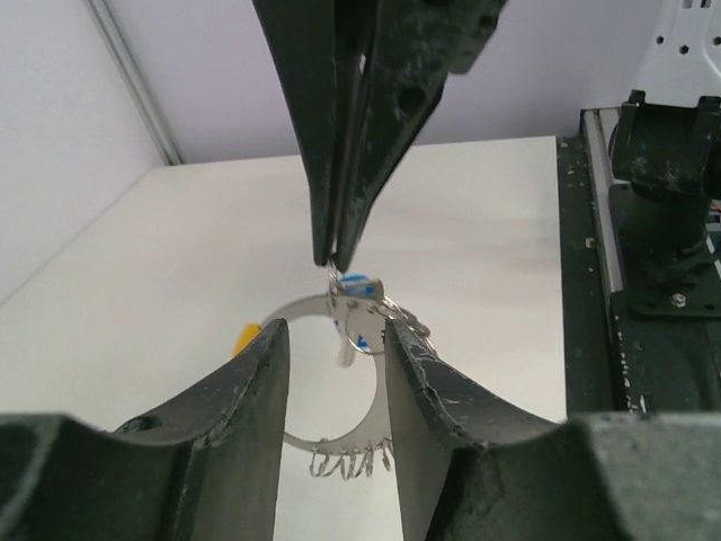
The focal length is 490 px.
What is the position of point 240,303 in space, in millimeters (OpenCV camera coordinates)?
(-132, 37, 532)

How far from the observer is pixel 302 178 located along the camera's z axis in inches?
28.74

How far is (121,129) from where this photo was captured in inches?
32.55

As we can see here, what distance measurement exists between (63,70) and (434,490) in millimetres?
866

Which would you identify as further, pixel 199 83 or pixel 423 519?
pixel 199 83

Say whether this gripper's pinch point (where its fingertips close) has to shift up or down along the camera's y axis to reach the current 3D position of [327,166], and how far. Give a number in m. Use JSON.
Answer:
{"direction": "up", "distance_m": 0.050}

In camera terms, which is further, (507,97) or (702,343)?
(507,97)

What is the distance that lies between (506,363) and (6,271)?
25.76 inches

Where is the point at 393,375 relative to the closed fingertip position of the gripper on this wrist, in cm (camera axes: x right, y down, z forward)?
(1.6, 0.7, -3.0)

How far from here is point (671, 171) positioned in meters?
0.367

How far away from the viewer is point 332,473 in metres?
0.355

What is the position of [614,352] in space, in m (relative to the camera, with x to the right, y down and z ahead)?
(0.202, 0.065, 0.391)

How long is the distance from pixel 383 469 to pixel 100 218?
65.9 centimetres

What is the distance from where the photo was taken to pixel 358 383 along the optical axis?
41.3 centimetres

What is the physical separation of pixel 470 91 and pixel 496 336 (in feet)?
1.447

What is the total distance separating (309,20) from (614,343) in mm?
374

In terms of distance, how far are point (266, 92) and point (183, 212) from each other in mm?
249

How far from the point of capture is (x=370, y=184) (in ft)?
0.496

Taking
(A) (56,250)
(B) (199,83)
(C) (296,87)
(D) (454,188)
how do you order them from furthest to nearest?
(B) (199,83)
(A) (56,250)
(D) (454,188)
(C) (296,87)

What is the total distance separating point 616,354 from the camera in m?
0.387

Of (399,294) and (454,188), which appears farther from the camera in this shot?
(454,188)

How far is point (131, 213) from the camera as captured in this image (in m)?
0.770

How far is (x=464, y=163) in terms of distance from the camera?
665 millimetres

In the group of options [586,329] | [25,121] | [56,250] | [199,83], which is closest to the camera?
[586,329]

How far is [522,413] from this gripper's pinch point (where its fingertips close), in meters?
0.077

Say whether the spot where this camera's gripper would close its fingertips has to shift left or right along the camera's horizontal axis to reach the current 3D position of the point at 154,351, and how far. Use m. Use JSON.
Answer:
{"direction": "left", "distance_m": 0.208}

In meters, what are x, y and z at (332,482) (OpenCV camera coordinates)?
(-0.020, 0.154, 0.350)
